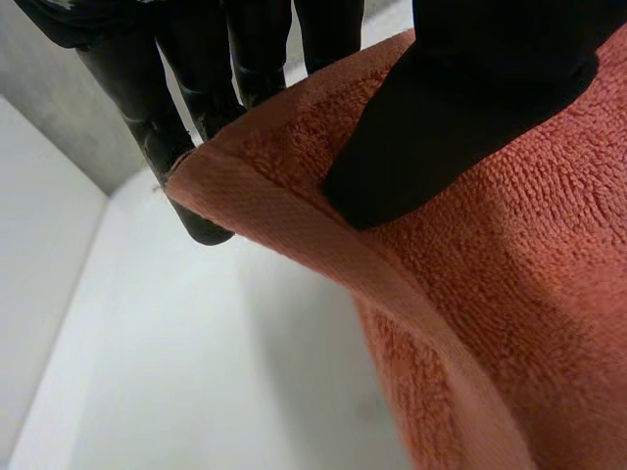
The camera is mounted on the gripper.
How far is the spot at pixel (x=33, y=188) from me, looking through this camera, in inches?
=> 18.8 in
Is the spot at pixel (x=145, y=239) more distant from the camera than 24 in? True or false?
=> False
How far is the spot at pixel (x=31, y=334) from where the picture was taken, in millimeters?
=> 350 mm
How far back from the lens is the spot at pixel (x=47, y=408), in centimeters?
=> 29.8 cm
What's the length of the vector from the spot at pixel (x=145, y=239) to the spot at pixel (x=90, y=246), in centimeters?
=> 13.2 cm
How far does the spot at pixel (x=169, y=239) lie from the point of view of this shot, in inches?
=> 15.7 in
